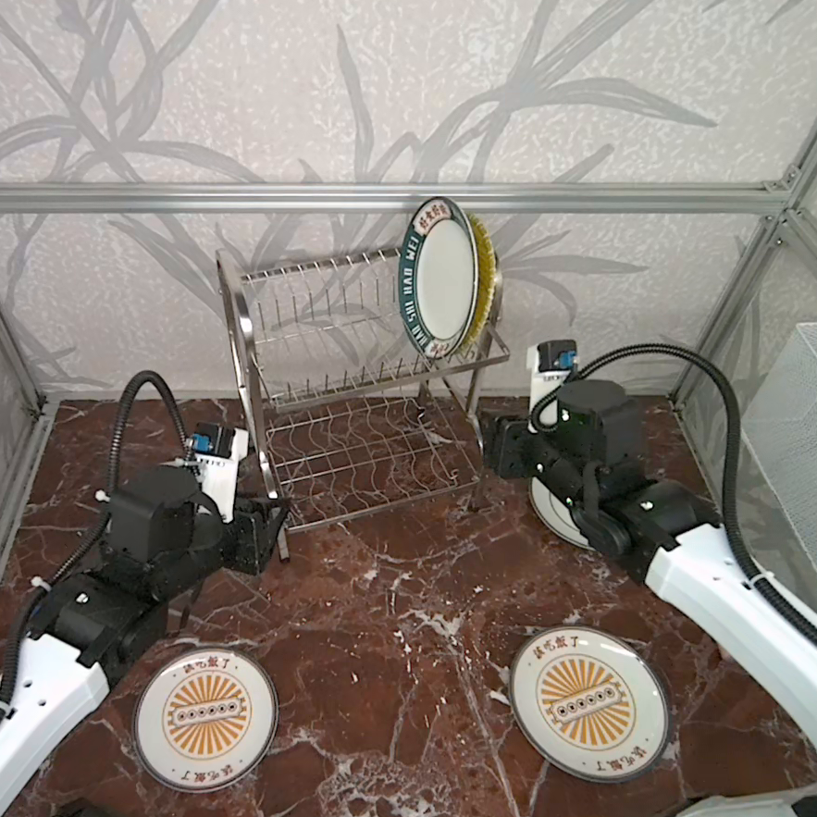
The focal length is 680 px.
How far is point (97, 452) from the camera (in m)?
1.159
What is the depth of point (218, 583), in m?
1.003
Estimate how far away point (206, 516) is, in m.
0.653
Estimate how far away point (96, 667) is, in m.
0.498
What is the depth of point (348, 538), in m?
1.049
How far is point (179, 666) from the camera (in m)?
0.903
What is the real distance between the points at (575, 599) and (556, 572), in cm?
4.9
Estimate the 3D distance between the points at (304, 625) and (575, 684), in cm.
37.0
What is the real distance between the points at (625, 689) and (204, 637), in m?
0.568
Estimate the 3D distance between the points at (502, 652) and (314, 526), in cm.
31.2
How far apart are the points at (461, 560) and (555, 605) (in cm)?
14.7
